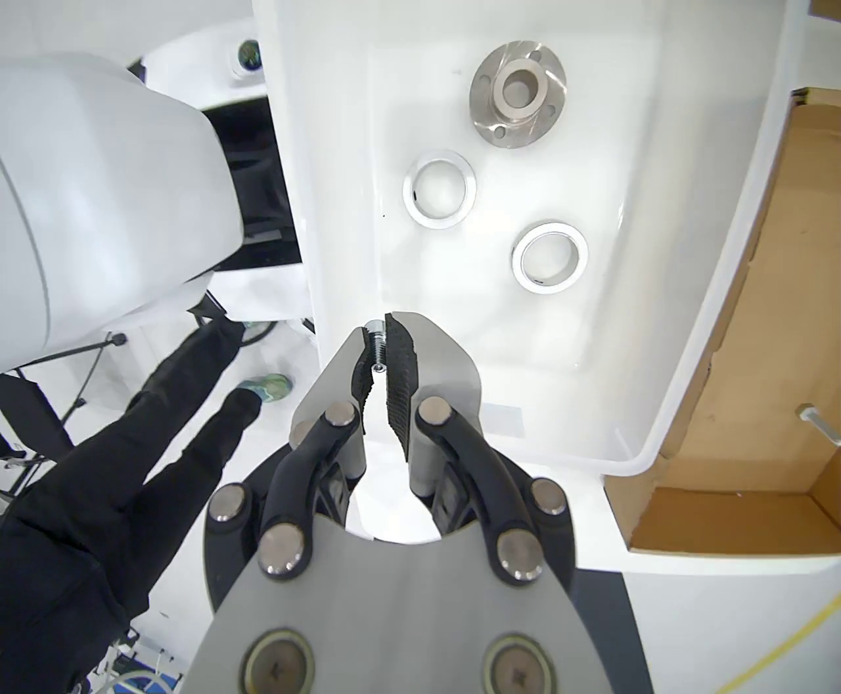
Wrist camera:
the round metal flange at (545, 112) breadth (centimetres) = 6
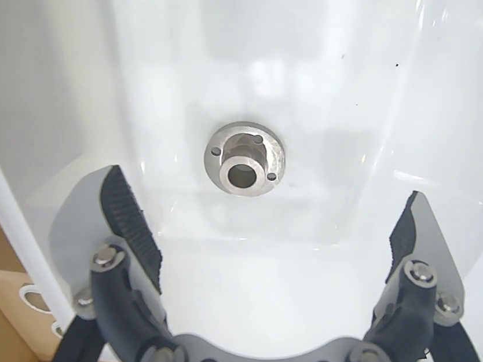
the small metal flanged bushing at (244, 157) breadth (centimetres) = 5
